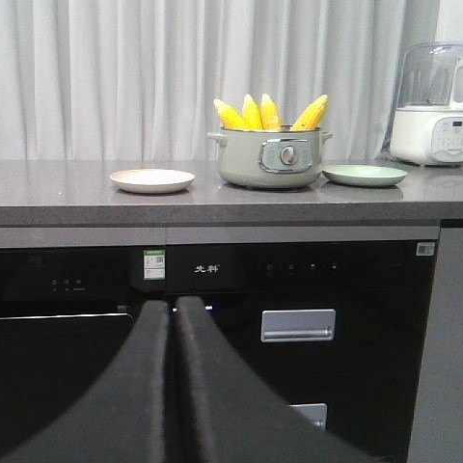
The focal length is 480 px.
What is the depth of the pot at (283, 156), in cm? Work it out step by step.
Actual size ≈ 22.8 cm
Opposite edges: (219, 156), (321, 156)
Size in the image = 321 − 219 = 102 px
Depth = focal length × actual size ÷ size in the image = 480 × 22.8 ÷ 102 = 107.3 cm
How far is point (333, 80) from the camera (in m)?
1.554
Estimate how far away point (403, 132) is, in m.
1.485
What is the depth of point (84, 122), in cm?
151.1
